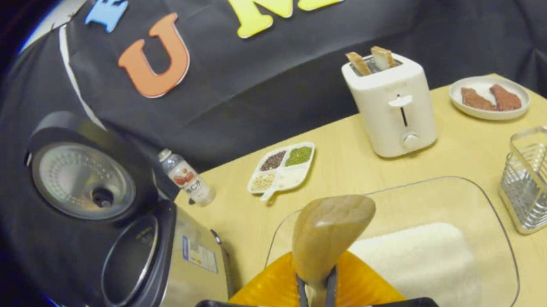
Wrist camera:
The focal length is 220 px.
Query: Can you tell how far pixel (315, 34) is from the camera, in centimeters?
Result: 53.2 centimeters
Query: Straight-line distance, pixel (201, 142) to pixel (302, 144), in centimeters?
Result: 40.4 centimeters
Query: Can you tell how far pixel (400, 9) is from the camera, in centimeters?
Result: 41.8 centimeters
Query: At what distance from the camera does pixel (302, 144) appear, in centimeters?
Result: 54.0 centimeters
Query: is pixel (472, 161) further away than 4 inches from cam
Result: Yes
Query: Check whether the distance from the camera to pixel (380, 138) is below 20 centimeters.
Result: No
